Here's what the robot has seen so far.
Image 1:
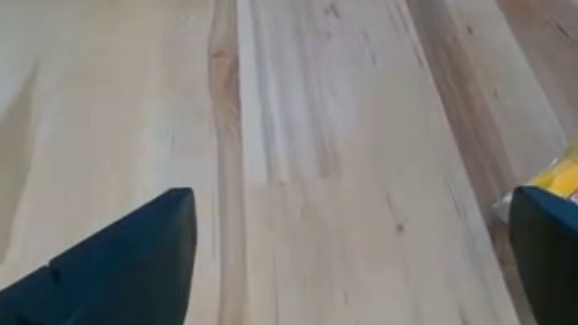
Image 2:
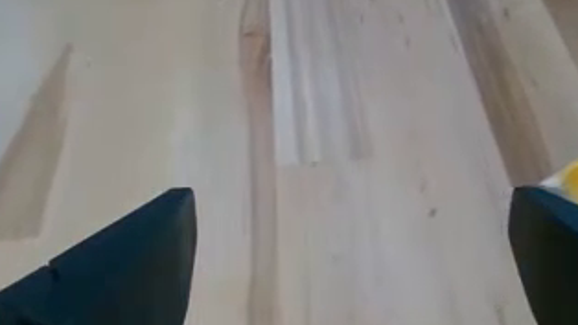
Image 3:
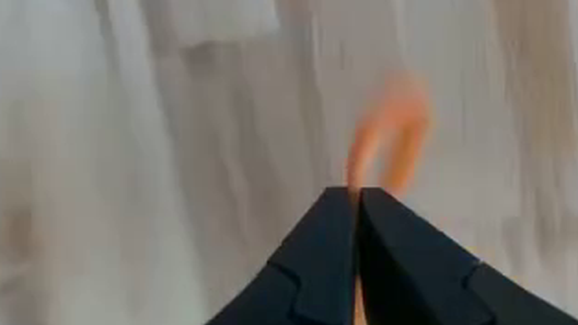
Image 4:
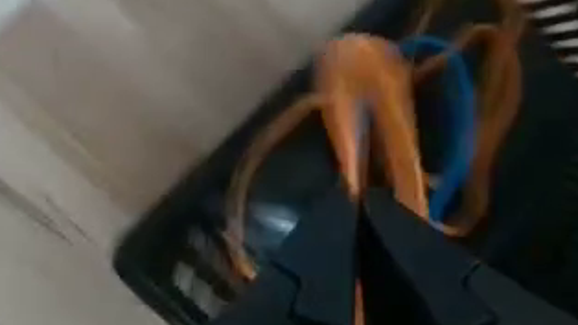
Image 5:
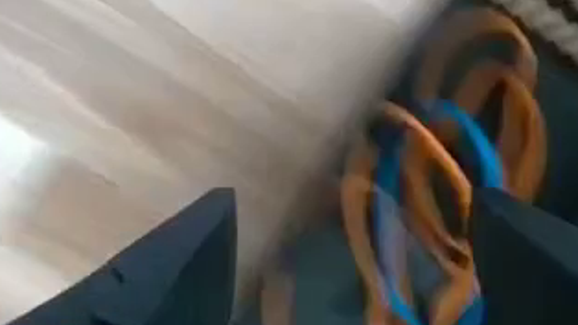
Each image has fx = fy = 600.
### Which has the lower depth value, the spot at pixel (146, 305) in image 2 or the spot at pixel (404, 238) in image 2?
the spot at pixel (146, 305) in image 2

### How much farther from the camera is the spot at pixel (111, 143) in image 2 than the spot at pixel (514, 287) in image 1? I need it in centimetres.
5.8 cm

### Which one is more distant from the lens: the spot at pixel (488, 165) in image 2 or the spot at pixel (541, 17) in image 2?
the spot at pixel (541, 17) in image 2

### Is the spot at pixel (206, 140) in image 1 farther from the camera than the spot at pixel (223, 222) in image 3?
yes

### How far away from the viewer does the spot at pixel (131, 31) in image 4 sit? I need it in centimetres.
19.1 cm

